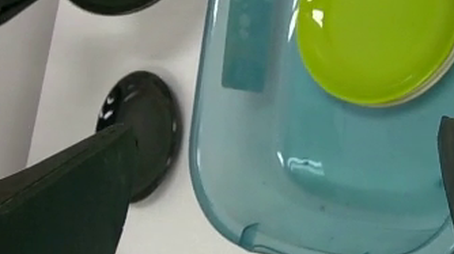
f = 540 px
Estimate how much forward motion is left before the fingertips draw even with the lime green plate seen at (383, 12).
Approx. 0.225 m
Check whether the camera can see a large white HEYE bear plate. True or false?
False
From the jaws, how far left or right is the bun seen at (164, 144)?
Not found
